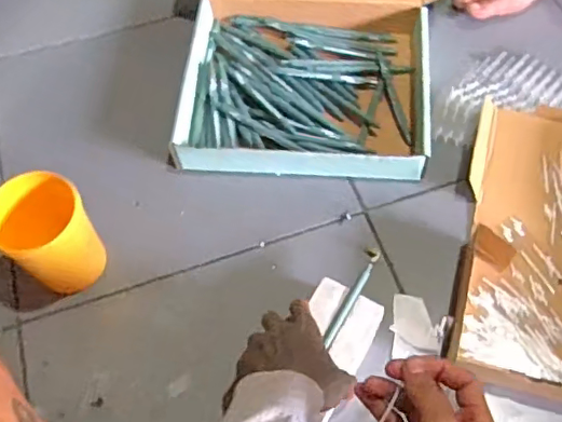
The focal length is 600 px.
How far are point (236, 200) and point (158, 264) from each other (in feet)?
0.390

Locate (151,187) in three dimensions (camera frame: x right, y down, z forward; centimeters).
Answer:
(-15.6, -2.9, 74.1)

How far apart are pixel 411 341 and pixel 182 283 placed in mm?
260

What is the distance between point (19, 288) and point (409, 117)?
19.60 inches

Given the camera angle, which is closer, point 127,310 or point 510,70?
point 127,310

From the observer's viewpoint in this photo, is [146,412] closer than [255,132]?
Yes

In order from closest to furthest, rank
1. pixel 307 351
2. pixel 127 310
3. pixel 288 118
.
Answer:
pixel 307 351 → pixel 127 310 → pixel 288 118

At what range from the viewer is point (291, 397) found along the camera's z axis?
1.441 feet

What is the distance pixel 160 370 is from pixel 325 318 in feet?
0.593

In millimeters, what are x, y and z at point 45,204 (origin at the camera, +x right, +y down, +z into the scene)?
(-232, -6, 613)

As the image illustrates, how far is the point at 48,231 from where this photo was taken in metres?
0.614

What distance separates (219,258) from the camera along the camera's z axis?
0.695m

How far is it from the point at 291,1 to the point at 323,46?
8.1 centimetres

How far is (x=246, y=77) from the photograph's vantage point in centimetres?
77.5

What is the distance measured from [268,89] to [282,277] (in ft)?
0.826

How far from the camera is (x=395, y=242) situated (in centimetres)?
69.3

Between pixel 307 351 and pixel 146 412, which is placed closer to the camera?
pixel 307 351

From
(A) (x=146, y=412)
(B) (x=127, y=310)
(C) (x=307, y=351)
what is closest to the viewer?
(C) (x=307, y=351)

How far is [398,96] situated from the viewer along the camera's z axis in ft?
2.499

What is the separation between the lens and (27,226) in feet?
1.987

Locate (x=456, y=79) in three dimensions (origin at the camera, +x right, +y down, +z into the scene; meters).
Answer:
(0.235, -0.176, 0.790)

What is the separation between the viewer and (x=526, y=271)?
2.140 feet

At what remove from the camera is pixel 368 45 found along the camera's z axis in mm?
799
